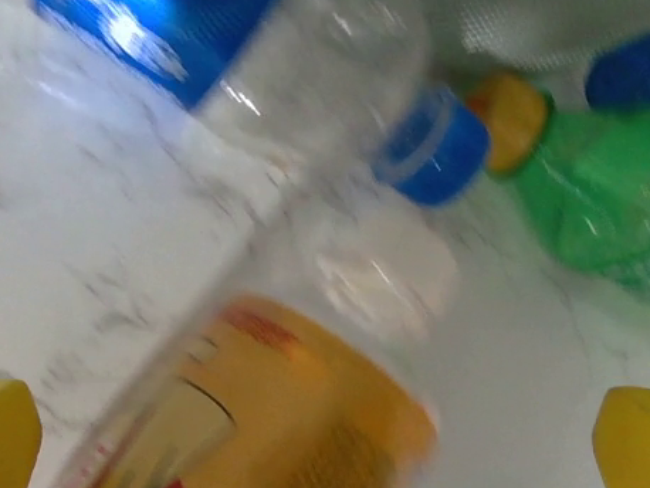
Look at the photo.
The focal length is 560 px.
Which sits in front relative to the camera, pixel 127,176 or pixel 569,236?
pixel 127,176
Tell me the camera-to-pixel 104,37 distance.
about 11.3 cm
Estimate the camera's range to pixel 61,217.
about 13.3 cm
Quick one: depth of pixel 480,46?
about 16.9 cm
